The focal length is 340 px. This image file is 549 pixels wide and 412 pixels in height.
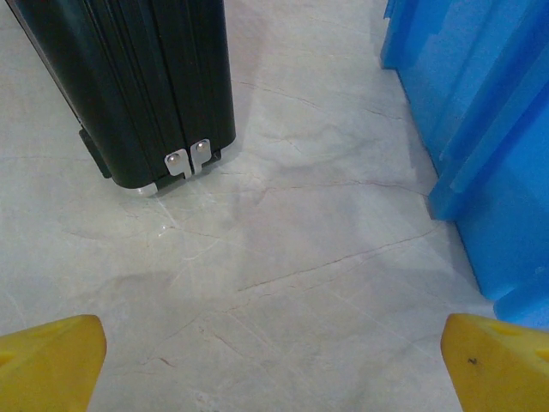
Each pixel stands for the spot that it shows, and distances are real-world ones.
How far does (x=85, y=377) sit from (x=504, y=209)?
0.151m

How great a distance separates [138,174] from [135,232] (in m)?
0.033

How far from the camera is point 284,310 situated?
0.144 m

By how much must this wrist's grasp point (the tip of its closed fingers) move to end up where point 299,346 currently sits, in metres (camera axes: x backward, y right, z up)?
(-0.043, 0.011, -0.021)

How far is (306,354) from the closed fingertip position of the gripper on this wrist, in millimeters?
49

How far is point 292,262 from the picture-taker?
0.515ft

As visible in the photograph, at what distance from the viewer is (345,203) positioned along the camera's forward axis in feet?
0.583

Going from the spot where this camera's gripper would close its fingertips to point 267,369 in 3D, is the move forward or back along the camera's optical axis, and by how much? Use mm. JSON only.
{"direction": "forward", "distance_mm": 37}

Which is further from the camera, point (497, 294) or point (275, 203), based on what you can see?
point (275, 203)

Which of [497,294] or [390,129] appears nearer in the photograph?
[497,294]

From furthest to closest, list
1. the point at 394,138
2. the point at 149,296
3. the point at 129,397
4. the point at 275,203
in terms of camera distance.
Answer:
the point at 394,138 → the point at 275,203 → the point at 149,296 → the point at 129,397

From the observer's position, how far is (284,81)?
24.0 cm

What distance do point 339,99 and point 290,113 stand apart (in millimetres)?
38

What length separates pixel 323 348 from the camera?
0.135 m

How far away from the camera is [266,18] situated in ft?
0.957

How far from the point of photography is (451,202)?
0.515ft

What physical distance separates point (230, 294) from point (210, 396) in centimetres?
4.0

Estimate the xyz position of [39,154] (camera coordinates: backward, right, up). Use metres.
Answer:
(-0.193, -0.133, 0.030)

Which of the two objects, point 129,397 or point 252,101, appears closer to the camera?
point 129,397

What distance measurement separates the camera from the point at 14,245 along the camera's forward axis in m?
0.159

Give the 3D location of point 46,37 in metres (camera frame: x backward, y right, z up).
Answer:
(-0.099, -0.066, 0.051)

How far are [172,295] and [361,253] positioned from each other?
0.291ft

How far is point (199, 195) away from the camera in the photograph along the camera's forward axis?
17.9 cm

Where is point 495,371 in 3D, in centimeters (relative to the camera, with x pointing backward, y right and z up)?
(-7.3, 5.0, -3.6)

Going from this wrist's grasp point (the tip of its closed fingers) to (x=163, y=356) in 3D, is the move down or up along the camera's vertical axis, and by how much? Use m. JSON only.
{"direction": "down", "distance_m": 0.024}

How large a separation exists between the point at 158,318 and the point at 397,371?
99mm

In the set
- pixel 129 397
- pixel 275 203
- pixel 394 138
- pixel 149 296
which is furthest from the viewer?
pixel 394 138
